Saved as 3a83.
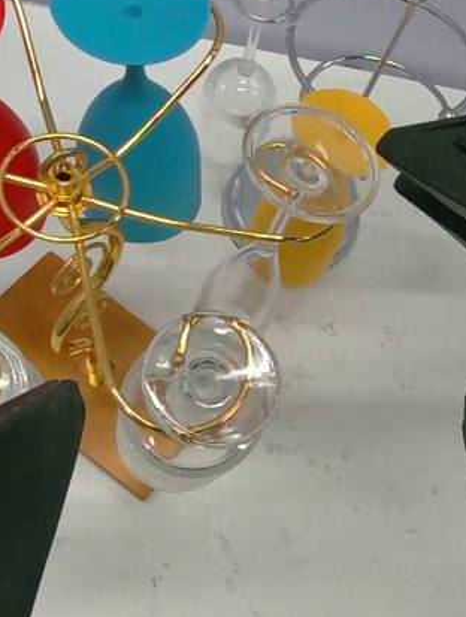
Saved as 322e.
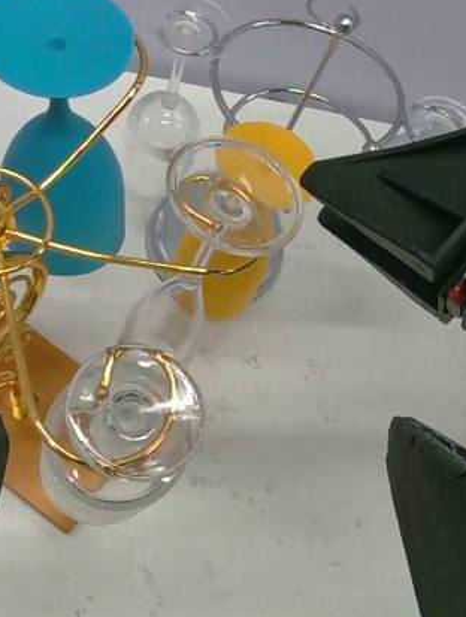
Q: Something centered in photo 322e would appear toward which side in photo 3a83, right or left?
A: Right
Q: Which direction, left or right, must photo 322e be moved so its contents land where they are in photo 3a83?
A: Right
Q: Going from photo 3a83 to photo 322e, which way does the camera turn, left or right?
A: Right
